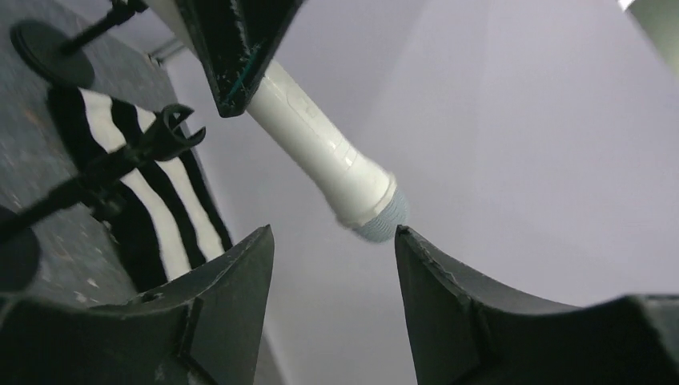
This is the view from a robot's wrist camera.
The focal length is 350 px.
**How far is pixel (246, 129) from where the picture was taken?
a. 82.3 centimeters b. 127.7 centimeters**
a. 82.3 centimeters

**How far is pixel (386, 320) from where the picture was taken?
a. 71.1 centimeters b. 134.7 centimeters c. 483.5 centimeters d. 255.2 centimeters**
a. 71.1 centimeters

**How far is pixel (406, 277) from where the picture was taken?
a. 9.2 centimeters b. 13.0 centimeters**
b. 13.0 centimeters

**How far is pixel (283, 298) from where the picture was taken?
a. 157.8 centimeters b. 76.1 centimeters**
b. 76.1 centimeters

**How far is pixel (18, 67) from where the picture was taken?
a. 30.3 centimeters b. 70.0 centimeters c. 46.0 centimeters**
c. 46.0 centimeters

**How far is pixel (514, 234) from where the picture was taken?
a. 67.2 centimeters b. 115.0 centimeters**
a. 67.2 centimeters

